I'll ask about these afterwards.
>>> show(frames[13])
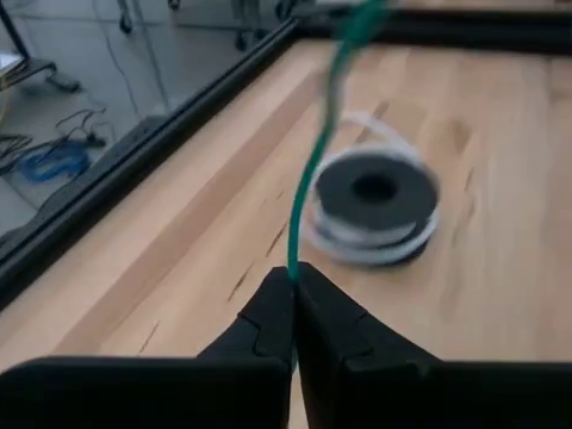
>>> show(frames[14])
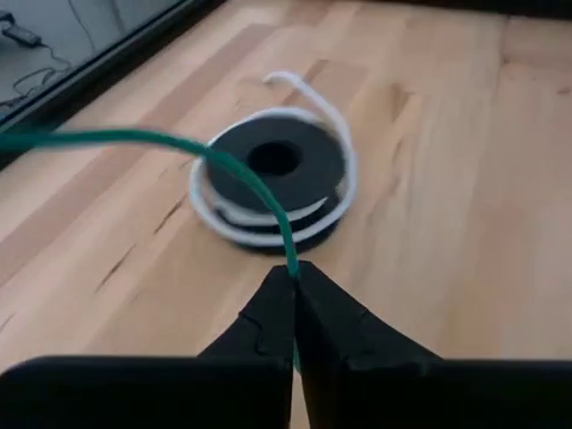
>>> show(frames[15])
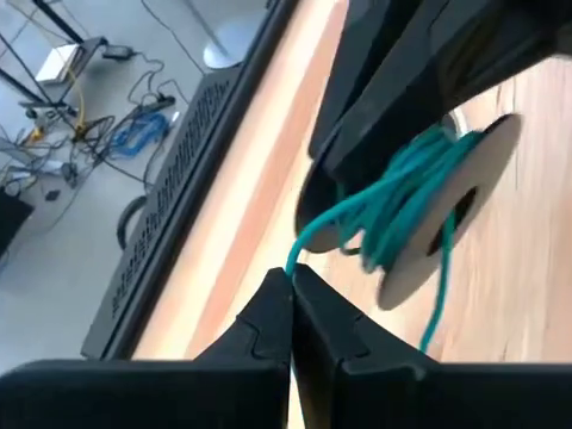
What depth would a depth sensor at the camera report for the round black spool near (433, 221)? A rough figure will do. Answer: 11 cm
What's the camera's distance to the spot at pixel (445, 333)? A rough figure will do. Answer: 23 cm
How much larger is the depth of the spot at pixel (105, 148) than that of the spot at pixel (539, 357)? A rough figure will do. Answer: 176 cm
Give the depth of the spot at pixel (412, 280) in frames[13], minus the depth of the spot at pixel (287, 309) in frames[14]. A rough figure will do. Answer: 14 cm
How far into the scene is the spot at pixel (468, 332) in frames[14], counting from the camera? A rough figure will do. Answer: 16 cm
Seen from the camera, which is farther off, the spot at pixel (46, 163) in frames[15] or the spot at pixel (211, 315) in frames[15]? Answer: the spot at pixel (46, 163) in frames[15]
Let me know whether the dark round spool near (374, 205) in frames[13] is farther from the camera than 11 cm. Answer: yes
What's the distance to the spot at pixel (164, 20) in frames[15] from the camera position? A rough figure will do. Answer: 236 cm
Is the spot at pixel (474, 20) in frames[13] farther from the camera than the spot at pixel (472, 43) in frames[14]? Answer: yes
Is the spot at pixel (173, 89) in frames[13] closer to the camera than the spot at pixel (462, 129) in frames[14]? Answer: no
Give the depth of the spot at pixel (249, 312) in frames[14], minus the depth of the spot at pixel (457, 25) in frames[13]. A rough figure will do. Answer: -35 cm
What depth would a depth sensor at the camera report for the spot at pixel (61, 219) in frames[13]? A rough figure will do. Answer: 25 cm
